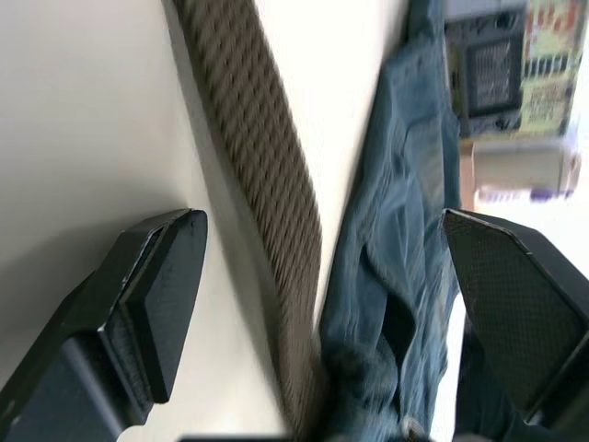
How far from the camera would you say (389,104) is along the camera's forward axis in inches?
9.61

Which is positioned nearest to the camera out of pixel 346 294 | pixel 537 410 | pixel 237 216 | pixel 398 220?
pixel 537 410

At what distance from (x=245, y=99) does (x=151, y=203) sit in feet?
0.14

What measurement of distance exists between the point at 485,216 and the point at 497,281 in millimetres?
18

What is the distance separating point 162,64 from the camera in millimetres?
92

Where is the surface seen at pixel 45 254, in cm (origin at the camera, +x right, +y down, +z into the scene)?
(-5.1, 0.7, 7.4)

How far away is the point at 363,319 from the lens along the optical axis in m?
0.21

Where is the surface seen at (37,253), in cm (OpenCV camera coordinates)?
(-5.2, 0.7, 7.3)

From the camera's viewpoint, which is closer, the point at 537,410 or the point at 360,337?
the point at 537,410

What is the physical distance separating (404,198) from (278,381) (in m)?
0.16

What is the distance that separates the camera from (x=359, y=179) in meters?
0.22

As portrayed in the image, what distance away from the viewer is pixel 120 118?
0.08 meters

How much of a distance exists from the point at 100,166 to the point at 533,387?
10.0cm

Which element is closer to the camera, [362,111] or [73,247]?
[73,247]

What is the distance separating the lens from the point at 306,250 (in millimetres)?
139

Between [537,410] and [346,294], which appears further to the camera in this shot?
[346,294]

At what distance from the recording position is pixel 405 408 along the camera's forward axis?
23.4 centimetres

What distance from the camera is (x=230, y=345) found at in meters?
0.12

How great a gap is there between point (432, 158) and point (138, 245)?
0.31m

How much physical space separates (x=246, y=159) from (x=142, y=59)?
1.52 inches

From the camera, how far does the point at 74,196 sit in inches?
3.08

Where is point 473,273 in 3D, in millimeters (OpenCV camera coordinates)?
(43, 13, 86)

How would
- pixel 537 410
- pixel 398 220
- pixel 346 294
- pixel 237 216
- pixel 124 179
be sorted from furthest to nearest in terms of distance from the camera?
pixel 398 220 → pixel 346 294 → pixel 237 216 → pixel 124 179 → pixel 537 410
